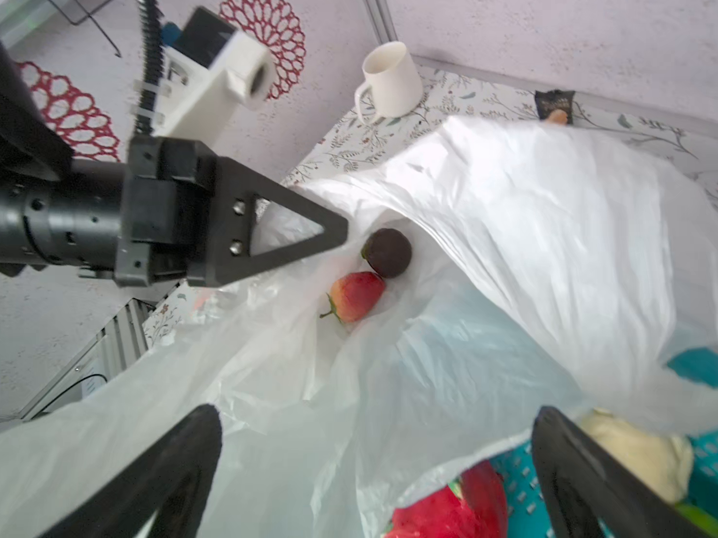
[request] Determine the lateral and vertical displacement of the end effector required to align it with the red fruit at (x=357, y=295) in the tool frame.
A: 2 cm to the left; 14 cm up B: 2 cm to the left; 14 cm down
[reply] B: 2 cm to the left; 14 cm down
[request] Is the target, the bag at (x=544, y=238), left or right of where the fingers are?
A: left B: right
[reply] B: right
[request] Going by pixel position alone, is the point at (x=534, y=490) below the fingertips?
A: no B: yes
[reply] B: yes
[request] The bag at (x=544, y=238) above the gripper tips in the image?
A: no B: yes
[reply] B: yes
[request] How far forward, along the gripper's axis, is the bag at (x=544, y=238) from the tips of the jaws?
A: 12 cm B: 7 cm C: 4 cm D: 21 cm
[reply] B: 7 cm
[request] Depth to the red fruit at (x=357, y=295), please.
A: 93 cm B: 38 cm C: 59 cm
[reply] B: 38 cm
